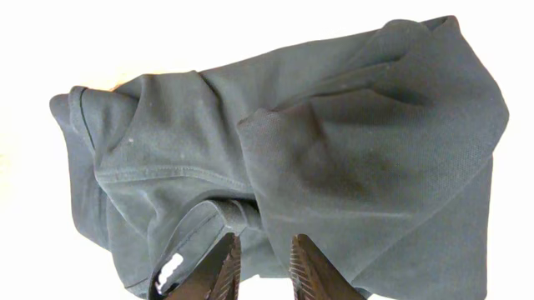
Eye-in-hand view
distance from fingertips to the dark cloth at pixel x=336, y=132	77 millimetres
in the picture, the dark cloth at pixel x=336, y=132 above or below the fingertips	above
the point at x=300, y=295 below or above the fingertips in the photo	below
